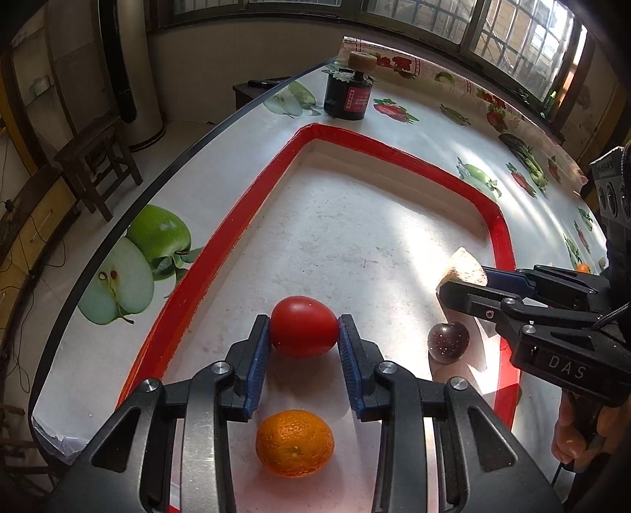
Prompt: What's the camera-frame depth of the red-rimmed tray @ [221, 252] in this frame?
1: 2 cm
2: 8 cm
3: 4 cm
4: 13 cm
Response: 4

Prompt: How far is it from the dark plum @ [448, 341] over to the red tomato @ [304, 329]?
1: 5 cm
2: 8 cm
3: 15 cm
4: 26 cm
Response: 2

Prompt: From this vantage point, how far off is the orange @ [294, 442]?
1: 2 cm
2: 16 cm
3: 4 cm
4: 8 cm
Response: 4

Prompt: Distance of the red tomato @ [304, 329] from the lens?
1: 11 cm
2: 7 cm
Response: 1

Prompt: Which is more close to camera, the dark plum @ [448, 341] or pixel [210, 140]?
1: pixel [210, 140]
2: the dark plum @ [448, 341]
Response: 2

